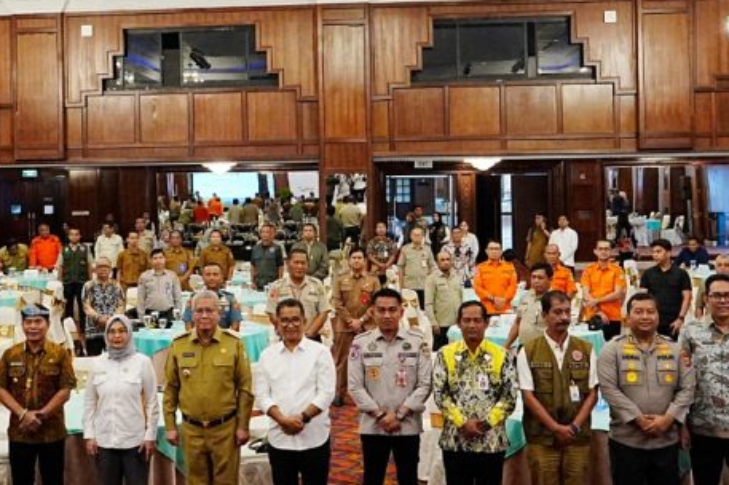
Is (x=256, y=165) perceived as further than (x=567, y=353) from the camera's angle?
Yes

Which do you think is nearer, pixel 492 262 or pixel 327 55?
pixel 492 262

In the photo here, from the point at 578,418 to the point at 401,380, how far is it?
0.86 m

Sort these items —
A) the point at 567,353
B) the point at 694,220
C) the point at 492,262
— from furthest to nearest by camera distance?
the point at 694,220 → the point at 492,262 → the point at 567,353

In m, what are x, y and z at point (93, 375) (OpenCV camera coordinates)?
(-1.43, 0.70, 5.65)

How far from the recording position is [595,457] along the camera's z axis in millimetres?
6101

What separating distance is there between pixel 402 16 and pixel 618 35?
2816 mm

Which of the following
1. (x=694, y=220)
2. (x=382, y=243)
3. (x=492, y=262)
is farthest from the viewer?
(x=694, y=220)

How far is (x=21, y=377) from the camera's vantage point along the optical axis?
18.5 feet

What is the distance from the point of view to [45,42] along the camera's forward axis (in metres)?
14.4

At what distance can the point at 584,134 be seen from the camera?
47.8ft

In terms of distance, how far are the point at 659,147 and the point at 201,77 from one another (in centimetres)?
614

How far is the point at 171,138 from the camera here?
14651mm

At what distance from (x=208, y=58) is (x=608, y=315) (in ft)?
24.1

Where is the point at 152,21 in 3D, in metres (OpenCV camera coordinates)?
(-2.90, -3.02, 14.45)

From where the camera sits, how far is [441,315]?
9.71m

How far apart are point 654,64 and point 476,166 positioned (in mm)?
2673

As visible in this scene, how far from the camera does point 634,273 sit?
12624 mm

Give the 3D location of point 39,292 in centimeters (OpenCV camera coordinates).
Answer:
(-338, 52, 1105)

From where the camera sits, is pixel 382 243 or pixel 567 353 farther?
pixel 382 243

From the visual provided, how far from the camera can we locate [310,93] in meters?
14.4

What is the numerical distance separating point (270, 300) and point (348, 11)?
5873 millimetres

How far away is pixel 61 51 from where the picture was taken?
1444cm
